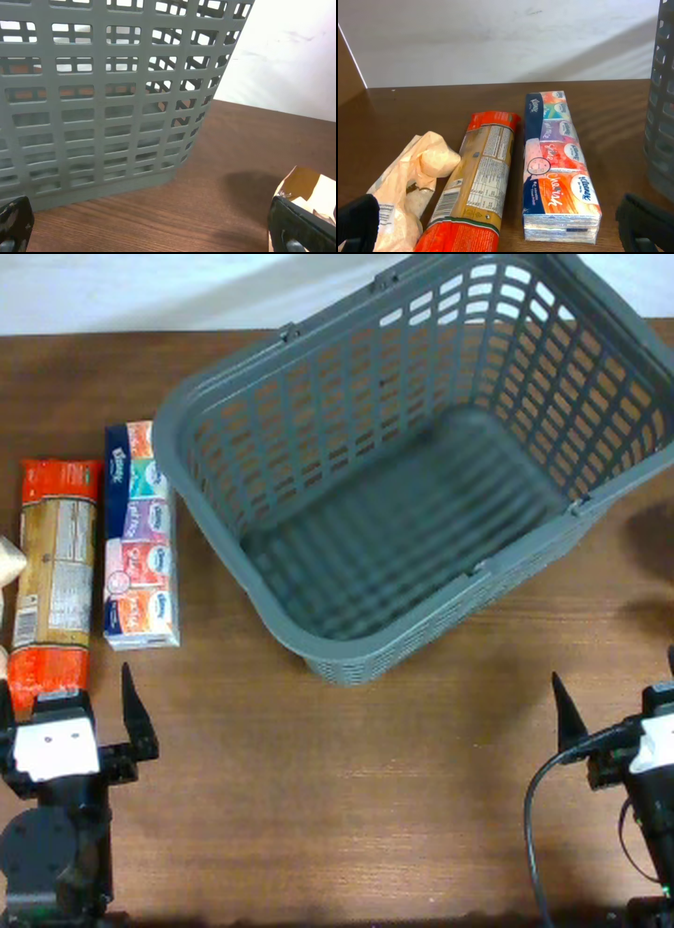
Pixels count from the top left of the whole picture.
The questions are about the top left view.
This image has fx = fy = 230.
Query: Say whether the arm needs to shift left or right to align with the snack bag at (x=309, y=192). Reply in plain English.
Result: Horizontally, the snack bag at (x=309, y=192) is offset from the gripper to the right.
Query: How much does the wrist need to advance for the fingertips to be even with the snack bag at (x=309, y=192)? Reply in plain English.
Result: Projected onto the approach axis, the distance from the fingertips to the snack bag at (x=309, y=192) comes to 6.7 inches.
